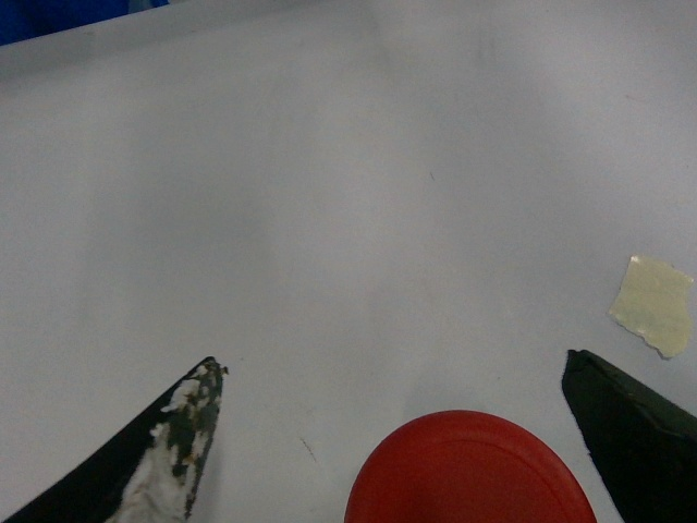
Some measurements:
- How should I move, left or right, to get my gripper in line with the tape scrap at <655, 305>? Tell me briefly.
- In this image, the tape scrap at <655, 305> sits on the gripper's right.
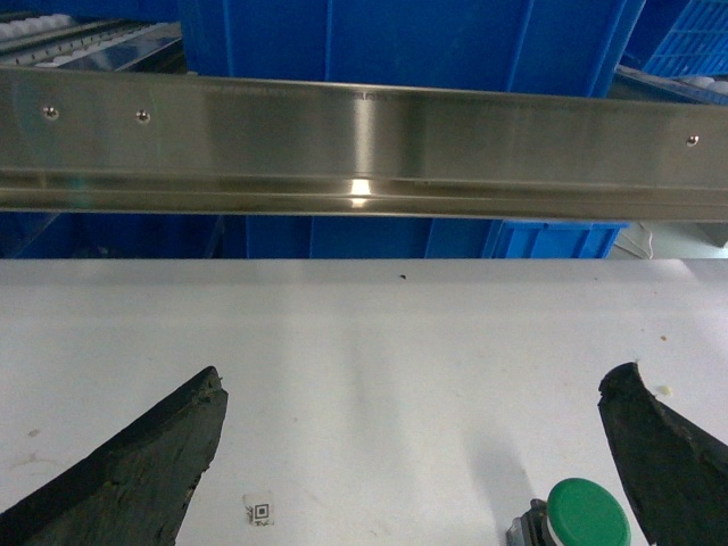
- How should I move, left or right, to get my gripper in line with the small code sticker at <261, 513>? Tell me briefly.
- In this image, the small code sticker at <261, 513> sits on the gripper's left.
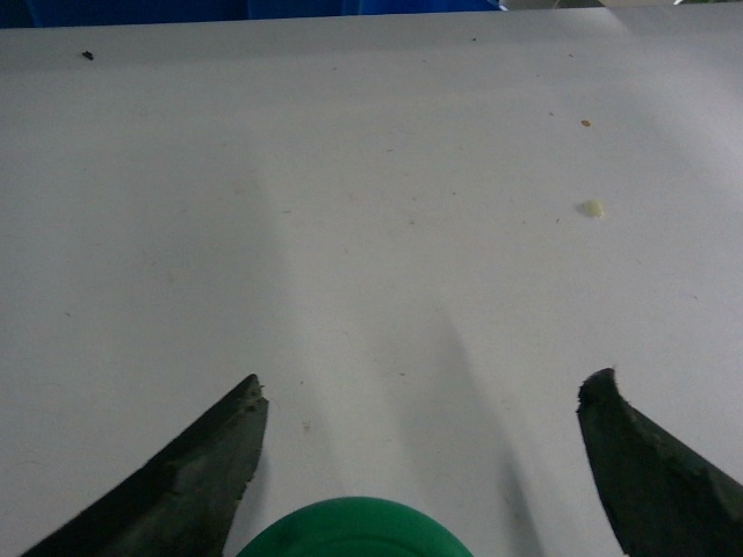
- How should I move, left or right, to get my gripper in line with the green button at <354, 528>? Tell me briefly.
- In this image, the green button at <354, 528> sits on the gripper's left.
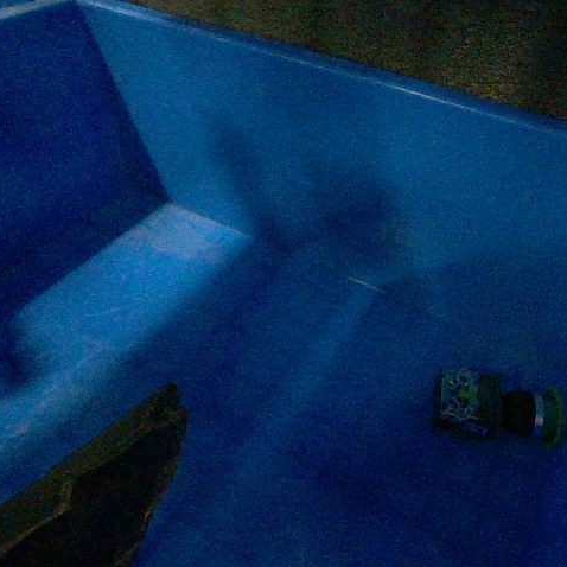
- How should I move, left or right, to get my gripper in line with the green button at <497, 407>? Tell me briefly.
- In this image, the green button at <497, 407> sits on the gripper's right.
